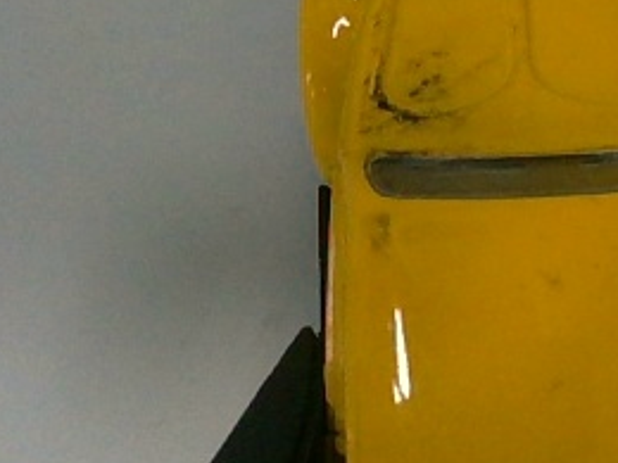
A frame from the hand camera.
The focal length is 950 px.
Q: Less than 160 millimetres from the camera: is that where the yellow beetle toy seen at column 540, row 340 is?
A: Yes
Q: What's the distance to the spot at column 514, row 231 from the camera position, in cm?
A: 8 centimetres
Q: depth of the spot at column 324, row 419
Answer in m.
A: 0.09 metres
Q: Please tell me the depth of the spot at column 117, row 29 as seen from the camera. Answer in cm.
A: 13 centimetres
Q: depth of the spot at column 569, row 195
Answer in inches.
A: 3 inches
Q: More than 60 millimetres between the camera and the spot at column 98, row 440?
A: Yes
